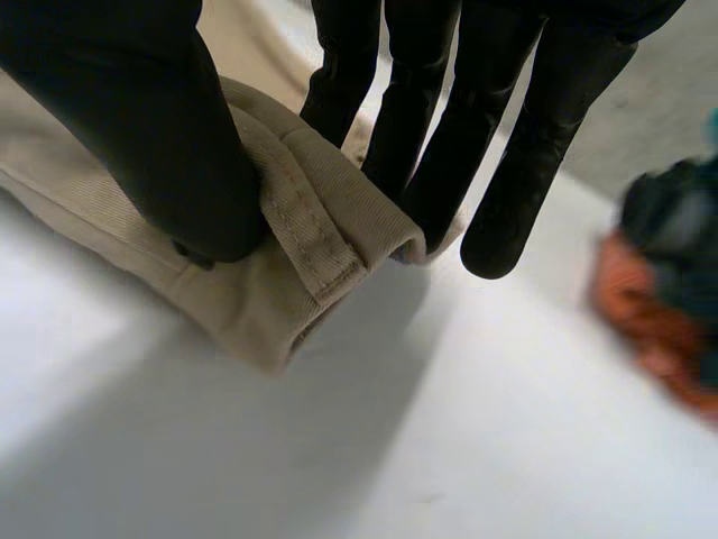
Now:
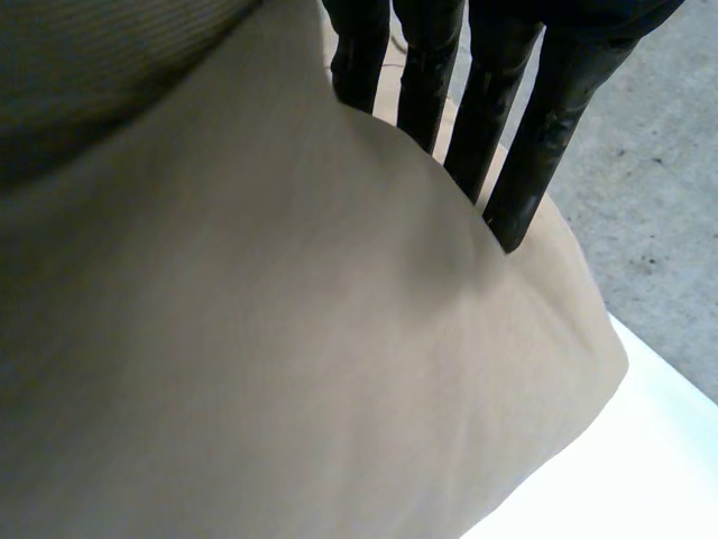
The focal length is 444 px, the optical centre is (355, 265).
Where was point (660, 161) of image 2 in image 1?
out of view
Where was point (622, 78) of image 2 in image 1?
out of view
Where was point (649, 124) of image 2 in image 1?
out of view
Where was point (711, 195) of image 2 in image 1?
out of view
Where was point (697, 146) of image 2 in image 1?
out of view
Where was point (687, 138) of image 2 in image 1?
out of view
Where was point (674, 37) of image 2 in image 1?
out of view
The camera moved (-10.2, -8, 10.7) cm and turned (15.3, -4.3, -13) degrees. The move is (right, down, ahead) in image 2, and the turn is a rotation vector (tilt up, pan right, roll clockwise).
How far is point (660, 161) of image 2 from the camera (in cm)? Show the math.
Same point in image 1: out of view, so can't triangulate
Depth by eye ~ 51.1 cm
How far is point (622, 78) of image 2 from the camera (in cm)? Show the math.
Same point in image 1: out of view, so can't triangulate
Depth by eye ~ 52.3 cm
